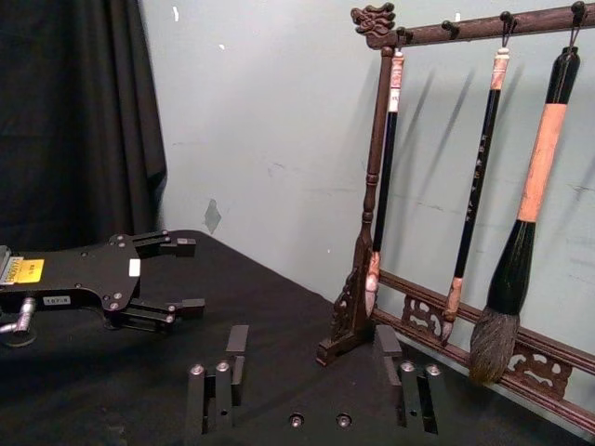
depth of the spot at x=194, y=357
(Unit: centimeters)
40.4 cm

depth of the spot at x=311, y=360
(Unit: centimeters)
40.8 cm

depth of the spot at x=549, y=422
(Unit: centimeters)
33.5 cm

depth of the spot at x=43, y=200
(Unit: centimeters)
84.9 cm

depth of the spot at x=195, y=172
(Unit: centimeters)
80.7 cm

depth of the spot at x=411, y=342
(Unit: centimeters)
43.9 cm

